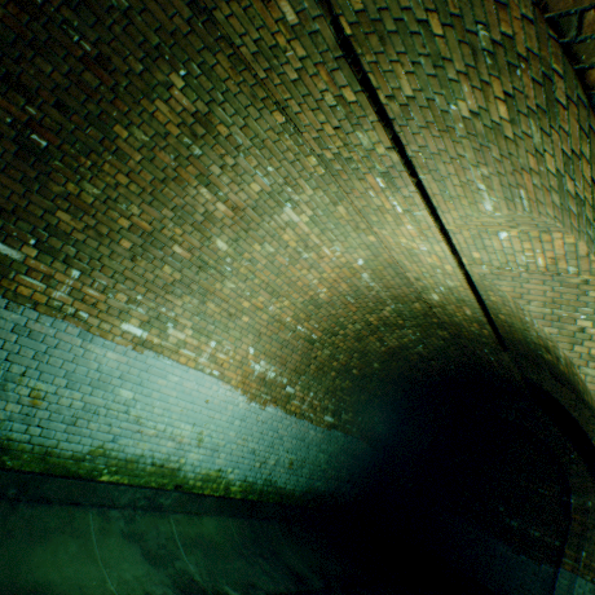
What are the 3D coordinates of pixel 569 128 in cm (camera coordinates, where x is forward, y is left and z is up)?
(184, -113, 71)

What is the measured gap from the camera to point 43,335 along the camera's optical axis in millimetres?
4072

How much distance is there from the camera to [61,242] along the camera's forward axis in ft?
13.2

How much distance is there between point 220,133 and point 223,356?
319cm

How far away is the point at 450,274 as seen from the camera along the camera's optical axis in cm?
546

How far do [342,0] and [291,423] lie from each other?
654 centimetres

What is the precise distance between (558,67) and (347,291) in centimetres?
511

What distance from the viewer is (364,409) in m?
9.57

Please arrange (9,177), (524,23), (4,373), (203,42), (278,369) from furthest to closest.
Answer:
(278,369) > (4,373) > (9,177) > (203,42) > (524,23)

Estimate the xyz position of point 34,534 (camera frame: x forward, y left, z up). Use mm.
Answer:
(3847, 2590, -2331)

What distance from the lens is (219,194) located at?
4.66m

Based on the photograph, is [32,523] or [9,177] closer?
[9,177]

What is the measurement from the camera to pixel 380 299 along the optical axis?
23.0 feet

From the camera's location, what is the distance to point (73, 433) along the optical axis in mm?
4488

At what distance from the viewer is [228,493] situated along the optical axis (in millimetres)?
6646

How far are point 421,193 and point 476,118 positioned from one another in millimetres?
1378

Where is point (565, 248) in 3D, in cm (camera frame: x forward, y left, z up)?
(426, -258, 47)

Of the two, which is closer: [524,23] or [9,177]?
[524,23]

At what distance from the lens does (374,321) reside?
762 centimetres

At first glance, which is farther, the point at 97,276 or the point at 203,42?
the point at 97,276

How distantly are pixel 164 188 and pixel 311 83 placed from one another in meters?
1.97

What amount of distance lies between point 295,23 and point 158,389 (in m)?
4.33

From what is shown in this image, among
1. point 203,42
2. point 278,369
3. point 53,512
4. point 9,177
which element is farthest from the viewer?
point 278,369
